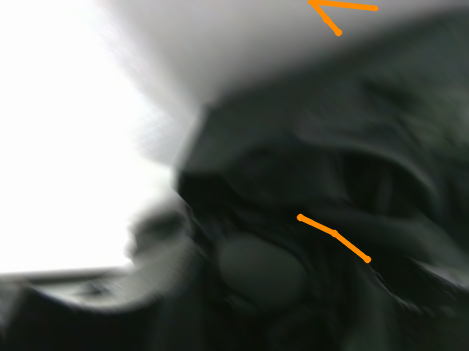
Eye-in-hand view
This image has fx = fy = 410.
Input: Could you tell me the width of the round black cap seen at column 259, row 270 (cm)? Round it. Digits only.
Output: 2
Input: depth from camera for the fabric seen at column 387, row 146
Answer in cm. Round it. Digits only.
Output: 10
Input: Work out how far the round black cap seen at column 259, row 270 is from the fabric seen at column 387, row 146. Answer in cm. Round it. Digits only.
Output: 4
